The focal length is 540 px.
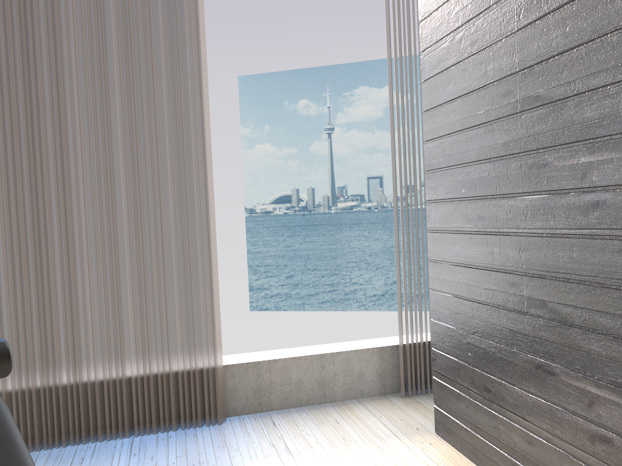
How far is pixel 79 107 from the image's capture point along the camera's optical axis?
7.78 ft

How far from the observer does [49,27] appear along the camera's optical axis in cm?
234

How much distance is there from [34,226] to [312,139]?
3059cm

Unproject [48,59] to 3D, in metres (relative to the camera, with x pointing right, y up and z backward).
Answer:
(-1.14, 0.75, -2.33)

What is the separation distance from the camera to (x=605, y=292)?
1388 millimetres

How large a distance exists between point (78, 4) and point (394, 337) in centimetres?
229

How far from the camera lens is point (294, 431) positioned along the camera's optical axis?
2.44 metres

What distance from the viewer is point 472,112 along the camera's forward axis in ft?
6.35

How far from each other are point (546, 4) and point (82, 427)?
7.98 feet

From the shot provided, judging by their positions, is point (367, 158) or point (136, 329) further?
point (367, 158)

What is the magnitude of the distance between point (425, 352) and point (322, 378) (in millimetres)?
592

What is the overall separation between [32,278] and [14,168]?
480 mm

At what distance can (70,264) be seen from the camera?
2.39m

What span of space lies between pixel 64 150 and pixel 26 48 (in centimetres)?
46

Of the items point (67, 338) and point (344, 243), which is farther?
point (344, 243)

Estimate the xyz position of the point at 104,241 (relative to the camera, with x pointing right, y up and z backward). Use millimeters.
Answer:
(-925, -39, -2410)

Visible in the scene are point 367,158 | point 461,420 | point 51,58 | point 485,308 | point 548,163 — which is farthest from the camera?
point 367,158

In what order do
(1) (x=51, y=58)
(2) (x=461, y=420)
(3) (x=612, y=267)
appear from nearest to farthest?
(3) (x=612, y=267) → (2) (x=461, y=420) → (1) (x=51, y=58)

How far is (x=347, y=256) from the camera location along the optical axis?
3218cm

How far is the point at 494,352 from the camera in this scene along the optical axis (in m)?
1.89

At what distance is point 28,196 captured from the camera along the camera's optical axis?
232cm

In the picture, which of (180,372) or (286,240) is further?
(286,240)

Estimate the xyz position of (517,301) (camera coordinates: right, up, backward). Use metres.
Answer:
(0.67, -0.22, -1.74)
